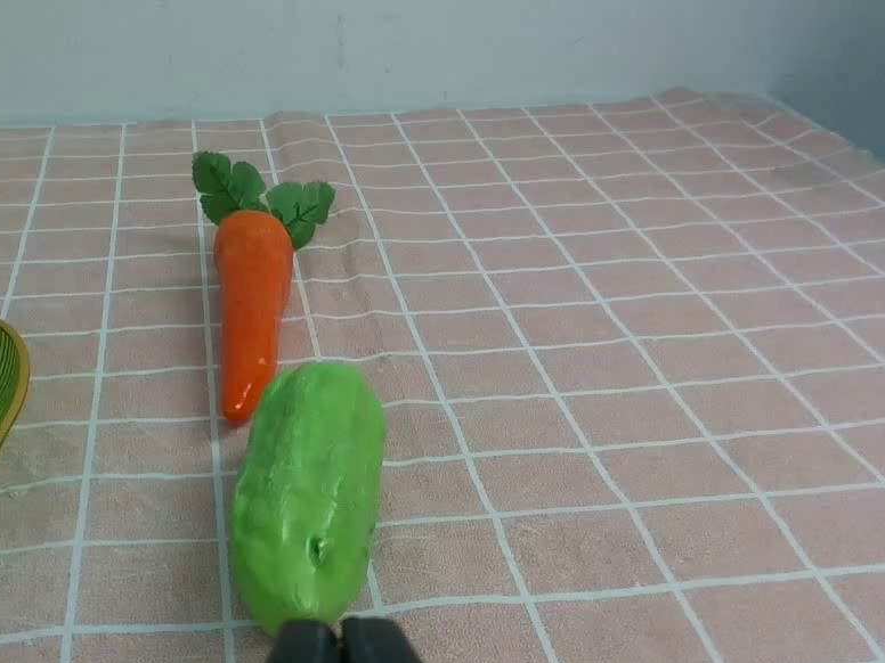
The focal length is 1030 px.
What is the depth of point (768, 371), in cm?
45.5
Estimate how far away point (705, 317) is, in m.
0.50
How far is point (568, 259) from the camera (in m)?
0.55
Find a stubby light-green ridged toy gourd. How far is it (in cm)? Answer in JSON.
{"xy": [306, 502], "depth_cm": 30.9}
